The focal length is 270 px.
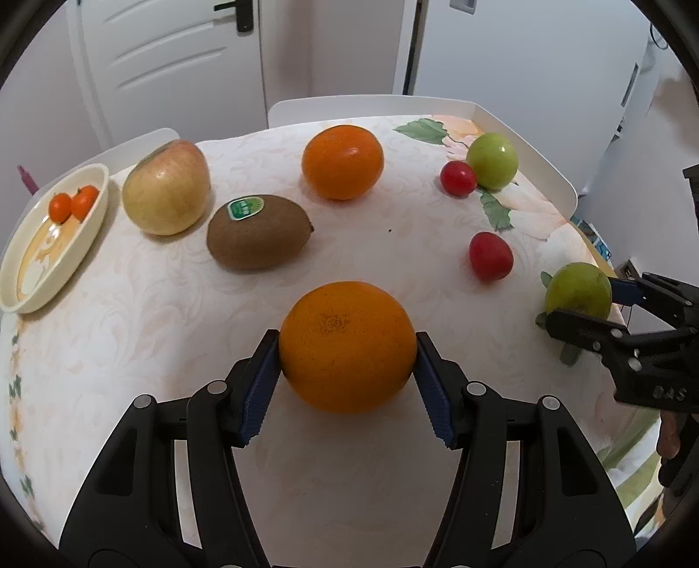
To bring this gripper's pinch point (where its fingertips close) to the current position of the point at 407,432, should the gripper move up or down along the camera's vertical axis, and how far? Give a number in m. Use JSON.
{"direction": "down", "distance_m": 0.045}

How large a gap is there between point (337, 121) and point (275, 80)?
2.882ft

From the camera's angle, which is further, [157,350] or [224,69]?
[224,69]

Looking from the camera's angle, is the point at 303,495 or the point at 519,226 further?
the point at 519,226

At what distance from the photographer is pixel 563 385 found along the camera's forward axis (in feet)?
0.39

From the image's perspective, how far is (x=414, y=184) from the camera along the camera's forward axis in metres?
0.22

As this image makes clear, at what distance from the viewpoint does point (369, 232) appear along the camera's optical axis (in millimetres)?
182

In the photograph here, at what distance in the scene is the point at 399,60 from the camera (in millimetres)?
284

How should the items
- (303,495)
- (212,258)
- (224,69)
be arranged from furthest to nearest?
(224,69) > (212,258) > (303,495)

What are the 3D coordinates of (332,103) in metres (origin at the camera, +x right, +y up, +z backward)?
(-0.017, 0.178, -0.254)

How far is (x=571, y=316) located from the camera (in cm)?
10.5

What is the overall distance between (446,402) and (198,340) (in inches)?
5.00

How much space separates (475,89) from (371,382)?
465mm

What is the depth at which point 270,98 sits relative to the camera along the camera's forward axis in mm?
925

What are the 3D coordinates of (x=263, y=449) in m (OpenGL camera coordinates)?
(-0.040, -0.086, -0.101)

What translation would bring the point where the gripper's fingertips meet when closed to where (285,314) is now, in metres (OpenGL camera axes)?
(-0.034, 0.009, -0.013)

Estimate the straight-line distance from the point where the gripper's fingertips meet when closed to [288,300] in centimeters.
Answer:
4.1

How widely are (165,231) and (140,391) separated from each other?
0.353ft

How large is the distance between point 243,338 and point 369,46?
0.48m

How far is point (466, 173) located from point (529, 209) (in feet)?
0.27

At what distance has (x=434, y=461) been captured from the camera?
0.10 m

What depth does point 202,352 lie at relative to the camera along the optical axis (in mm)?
125

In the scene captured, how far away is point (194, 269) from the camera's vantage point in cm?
15.6

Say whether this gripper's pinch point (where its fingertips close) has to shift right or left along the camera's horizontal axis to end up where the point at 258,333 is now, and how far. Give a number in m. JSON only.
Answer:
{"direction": "left", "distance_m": 0.048}

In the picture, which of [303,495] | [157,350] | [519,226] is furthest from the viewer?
[519,226]

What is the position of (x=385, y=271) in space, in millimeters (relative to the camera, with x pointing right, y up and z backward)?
(23, -2, -164)

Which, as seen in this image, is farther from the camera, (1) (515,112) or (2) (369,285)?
(1) (515,112)
